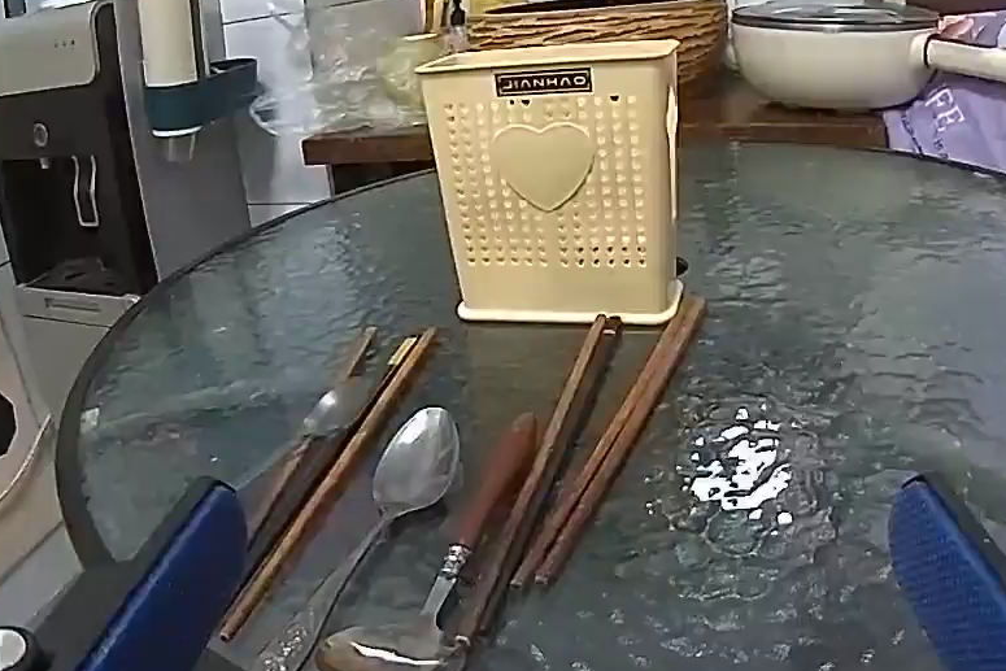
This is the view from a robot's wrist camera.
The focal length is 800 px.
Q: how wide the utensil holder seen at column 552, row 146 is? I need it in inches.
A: 5.3 inches
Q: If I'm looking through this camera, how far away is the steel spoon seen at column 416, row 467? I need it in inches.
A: 12.4 inches
